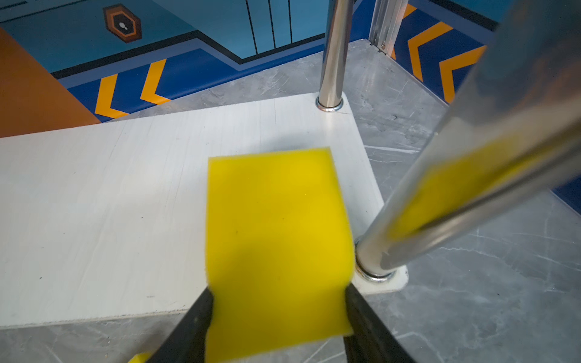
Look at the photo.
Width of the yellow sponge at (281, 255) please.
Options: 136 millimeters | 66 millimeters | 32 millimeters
66 millimeters
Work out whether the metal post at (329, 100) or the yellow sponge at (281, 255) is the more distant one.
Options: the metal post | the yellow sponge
the metal post
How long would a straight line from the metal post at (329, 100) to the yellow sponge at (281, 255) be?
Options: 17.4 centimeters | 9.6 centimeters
17.4 centimeters
